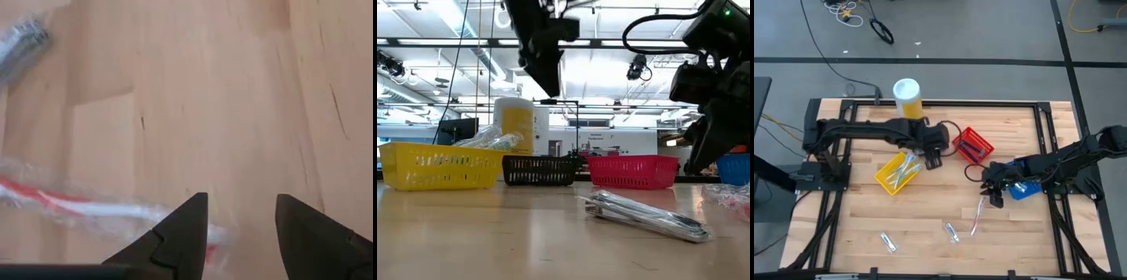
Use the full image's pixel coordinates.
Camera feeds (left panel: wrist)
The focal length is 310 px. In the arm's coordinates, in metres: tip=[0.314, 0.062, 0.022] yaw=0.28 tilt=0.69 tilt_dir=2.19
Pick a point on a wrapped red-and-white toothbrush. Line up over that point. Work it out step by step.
Wrapped red-and-white toothbrush: pixel (62, 202)
Spot straight below the gripper: (261, 212)
Offset right in the image ~ -0.105 m
Offset up in the image ~ 0.007 m
Image right, in the arm's axes = (cos(yaw), sin(yaw)) = (cos(0.28), sin(0.28)) = (0.961, 0.276)
Image up, in the arm's axes = (-sin(yaw), cos(yaw)) = (-0.276, 0.961)
Move = offset right * image right + offset up * image up = -0.105 * (0.961, 0.276) + 0.007 * (-0.276, 0.961) = (-0.103, -0.022) m
Target = tip + move = (0.314, 0.062) + (-0.103, -0.022) = (0.211, 0.040) m
Length of the move = sqrt((-0.103)**2 + (-0.022)**2) = 0.105 m
Lined up before the move (within 0.02 m)? 0.105 >= 0.02, so no
